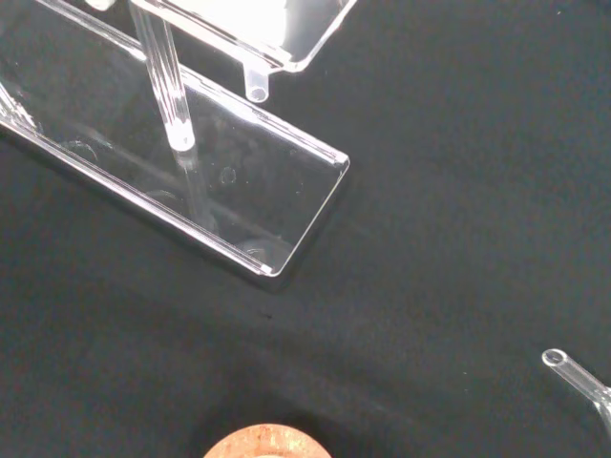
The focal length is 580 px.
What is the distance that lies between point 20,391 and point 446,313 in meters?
0.241

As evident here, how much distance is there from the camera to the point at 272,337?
0.335 metres

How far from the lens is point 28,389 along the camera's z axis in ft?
1.033

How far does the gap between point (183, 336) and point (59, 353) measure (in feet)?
0.219

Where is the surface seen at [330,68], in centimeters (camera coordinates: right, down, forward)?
(1.6, -11.3, 40.8)

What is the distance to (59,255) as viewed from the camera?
34.4 cm

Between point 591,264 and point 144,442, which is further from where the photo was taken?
point 591,264

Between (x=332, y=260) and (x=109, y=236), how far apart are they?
0.135 metres

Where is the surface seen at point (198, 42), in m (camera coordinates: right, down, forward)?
(-0.077, -0.131, 0.409)

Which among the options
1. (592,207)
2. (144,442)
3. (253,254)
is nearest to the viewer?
(144,442)

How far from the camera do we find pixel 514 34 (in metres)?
0.431

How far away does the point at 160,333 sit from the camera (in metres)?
0.331

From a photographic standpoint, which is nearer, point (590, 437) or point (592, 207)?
point (590, 437)

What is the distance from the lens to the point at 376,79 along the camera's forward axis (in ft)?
1.337

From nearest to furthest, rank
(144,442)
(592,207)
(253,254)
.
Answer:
(144,442) < (253,254) < (592,207)

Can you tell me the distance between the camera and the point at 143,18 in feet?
0.884

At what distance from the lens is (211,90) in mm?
392

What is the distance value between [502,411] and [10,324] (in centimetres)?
27.8

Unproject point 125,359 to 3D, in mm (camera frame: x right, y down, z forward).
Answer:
(-101, 72, 324)

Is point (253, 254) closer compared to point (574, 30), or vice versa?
point (253, 254)

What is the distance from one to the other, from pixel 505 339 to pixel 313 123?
0.182 metres

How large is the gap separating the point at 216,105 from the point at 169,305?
0.138m

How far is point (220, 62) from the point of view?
403mm
